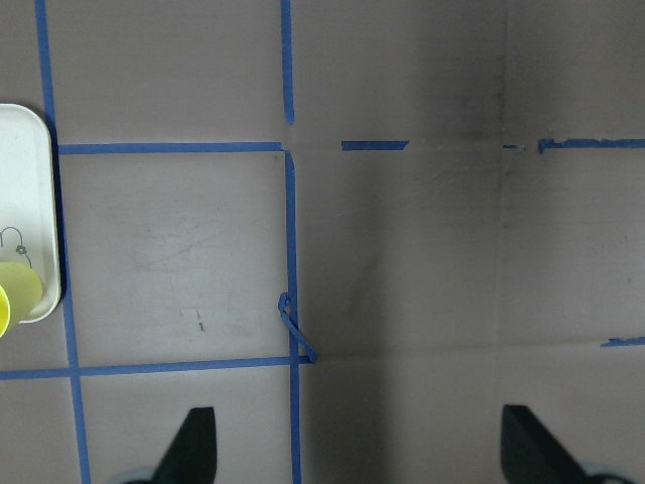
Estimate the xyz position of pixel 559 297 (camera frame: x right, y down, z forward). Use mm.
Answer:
(279, 68, 557)

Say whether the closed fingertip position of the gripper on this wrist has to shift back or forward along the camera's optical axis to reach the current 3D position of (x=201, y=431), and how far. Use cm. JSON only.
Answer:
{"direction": "back", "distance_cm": 3.2}

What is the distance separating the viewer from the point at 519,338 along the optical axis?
0.559 meters

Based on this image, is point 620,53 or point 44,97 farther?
point 620,53

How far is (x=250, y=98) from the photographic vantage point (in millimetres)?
487

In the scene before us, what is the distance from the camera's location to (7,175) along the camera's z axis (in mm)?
471

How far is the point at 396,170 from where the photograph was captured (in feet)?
1.686

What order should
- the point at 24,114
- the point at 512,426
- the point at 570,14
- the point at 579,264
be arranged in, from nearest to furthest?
the point at 512,426 < the point at 24,114 < the point at 570,14 < the point at 579,264

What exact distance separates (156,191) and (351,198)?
0.680ft

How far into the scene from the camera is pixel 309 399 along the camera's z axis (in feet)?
1.780

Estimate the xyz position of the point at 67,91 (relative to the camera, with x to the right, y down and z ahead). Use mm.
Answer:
(-262, -151, 468)

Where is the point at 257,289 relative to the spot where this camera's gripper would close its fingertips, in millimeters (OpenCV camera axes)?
(-89, -5, 357)

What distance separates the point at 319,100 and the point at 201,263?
0.217m

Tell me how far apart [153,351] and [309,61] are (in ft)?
1.171

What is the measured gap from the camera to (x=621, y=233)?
1.816ft

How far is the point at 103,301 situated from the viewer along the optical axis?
502mm

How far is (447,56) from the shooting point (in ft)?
1.647

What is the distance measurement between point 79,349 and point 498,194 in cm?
49.6

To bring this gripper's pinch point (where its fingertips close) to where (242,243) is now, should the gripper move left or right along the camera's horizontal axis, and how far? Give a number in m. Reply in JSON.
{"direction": "left", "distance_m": 0.104}

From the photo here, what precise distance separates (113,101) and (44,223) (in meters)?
0.144

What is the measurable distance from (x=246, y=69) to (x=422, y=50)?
188mm

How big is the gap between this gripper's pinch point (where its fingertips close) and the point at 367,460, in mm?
452

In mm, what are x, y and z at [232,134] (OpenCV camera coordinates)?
(-99, -112, 491)

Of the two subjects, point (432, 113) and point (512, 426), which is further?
point (432, 113)

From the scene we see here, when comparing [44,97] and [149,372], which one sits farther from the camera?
[149,372]

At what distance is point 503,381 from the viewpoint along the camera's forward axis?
1.852ft

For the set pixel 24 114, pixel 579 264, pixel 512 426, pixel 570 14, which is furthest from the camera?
pixel 579 264
